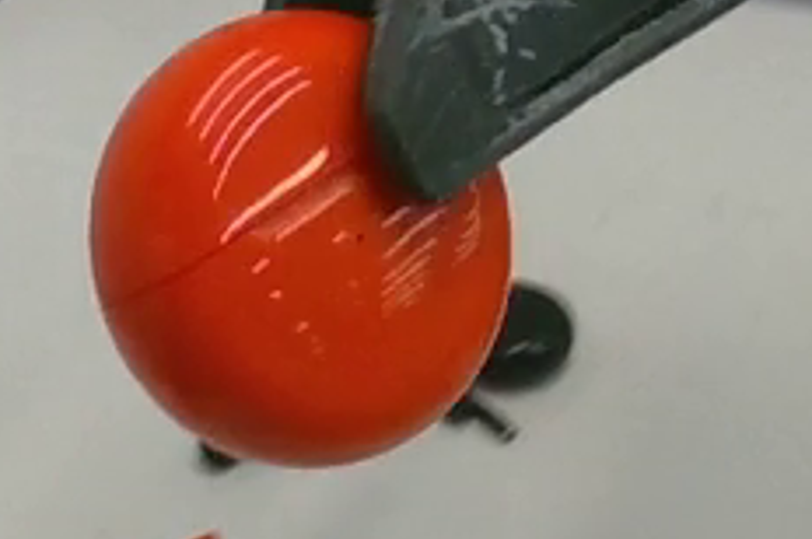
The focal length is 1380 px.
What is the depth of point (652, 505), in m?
0.47
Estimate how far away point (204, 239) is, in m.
0.14
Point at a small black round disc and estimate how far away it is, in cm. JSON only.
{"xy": [530, 355], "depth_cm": 51.2}
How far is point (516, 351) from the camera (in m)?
0.51
